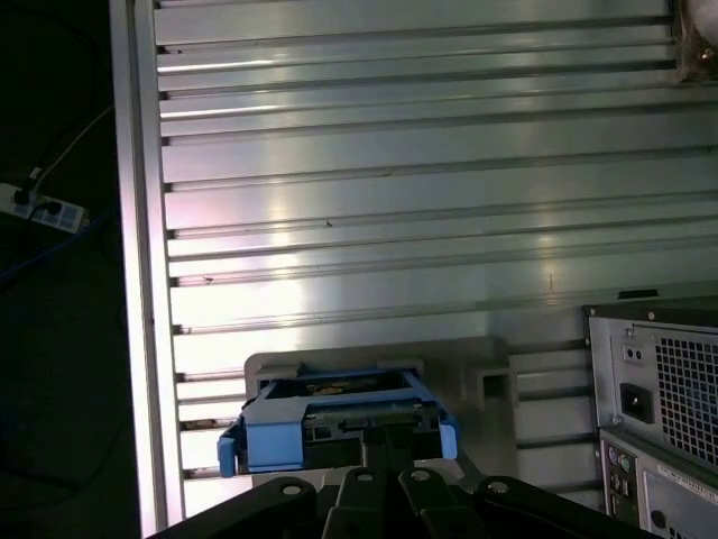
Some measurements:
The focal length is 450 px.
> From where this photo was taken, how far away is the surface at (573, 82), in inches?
15.3 in.
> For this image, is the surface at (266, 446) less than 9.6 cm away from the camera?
No.
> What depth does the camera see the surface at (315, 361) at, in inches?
14.4 in.
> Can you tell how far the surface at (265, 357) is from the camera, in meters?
0.366 m.
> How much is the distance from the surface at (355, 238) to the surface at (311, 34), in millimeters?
182 mm.
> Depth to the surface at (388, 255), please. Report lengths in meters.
0.378 m.
